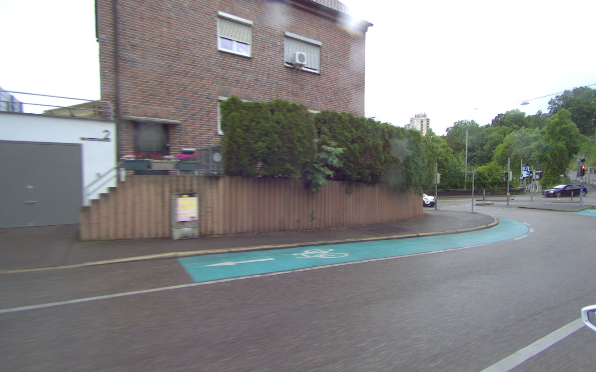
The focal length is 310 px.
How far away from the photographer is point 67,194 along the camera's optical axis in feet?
27.5

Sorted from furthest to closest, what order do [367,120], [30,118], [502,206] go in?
1. [502,206]
2. [367,120]
3. [30,118]

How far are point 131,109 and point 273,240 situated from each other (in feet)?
19.2

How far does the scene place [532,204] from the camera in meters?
25.8

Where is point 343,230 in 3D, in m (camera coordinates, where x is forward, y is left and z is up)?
(10.30, -1.45, -1.36)

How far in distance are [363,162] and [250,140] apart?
14.3 ft

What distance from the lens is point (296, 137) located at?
9.02 metres

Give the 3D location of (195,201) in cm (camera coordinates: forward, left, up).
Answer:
(806, 276, -33)

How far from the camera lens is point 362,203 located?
1181cm

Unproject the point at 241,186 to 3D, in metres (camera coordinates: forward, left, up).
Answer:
(8.88, 1.72, 0.04)

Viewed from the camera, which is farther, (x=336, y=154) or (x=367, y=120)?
(x=367, y=120)

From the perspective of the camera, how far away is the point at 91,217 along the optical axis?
22.9 feet

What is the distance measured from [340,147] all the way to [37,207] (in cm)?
866

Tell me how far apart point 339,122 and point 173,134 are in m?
5.48

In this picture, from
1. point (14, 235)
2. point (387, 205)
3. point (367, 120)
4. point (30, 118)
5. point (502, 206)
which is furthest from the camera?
point (502, 206)

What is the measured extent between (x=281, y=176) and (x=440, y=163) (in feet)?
142

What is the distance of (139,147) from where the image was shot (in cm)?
1080

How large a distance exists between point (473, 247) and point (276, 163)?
232 inches

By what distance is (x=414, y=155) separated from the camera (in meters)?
13.1

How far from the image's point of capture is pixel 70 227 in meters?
7.95

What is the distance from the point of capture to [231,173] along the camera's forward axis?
867cm

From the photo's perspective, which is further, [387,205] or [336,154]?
[387,205]
